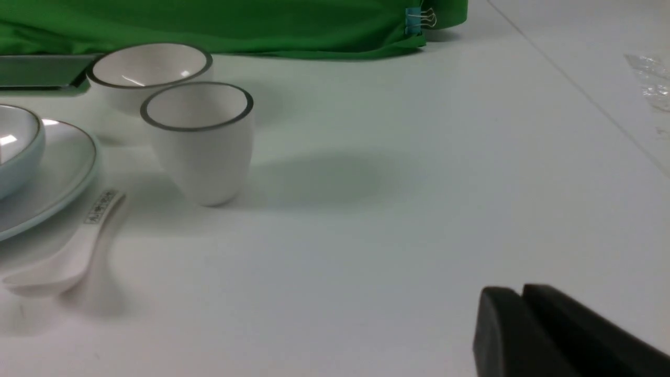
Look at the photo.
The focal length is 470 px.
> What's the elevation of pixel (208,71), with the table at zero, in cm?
5.2 cm
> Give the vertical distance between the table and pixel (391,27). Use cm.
3.5 cm
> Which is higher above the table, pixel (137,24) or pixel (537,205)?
Pixel (137,24)
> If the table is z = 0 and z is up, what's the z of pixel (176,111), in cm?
6.4 cm
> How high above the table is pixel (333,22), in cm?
4.3 cm
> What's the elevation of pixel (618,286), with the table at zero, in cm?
0.0 cm
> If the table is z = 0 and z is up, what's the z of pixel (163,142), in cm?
6.6 cm
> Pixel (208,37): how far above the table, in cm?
2.3 cm
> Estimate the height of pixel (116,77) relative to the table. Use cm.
4.2 cm
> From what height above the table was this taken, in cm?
23.4 cm
